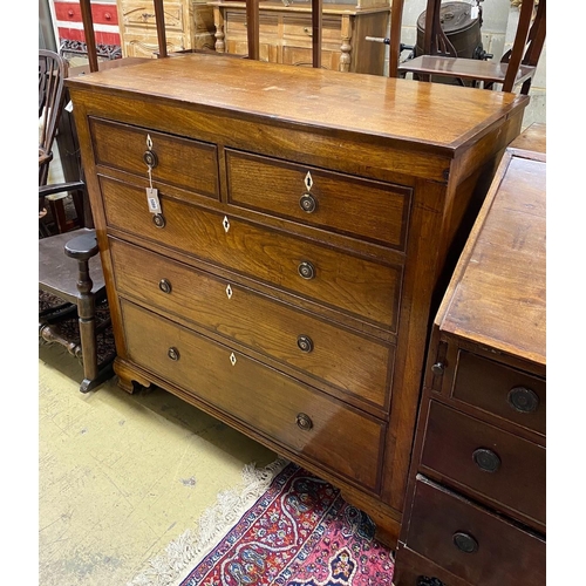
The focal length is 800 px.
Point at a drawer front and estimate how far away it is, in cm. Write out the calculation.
Pixel: (260, 252)
Endpoints: (103, 198), (396, 301)
Apparent span = √((396 − 103)² + (301 − 198)²) = 311 px
True span ≈ 69.9 cm
Distance = focal length × true span ÷ apparent span = 800 × 69.9 ÷ 311 = 179.8 cm
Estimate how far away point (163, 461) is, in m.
2.19
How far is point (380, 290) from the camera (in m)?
1.65
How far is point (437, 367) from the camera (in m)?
1.48
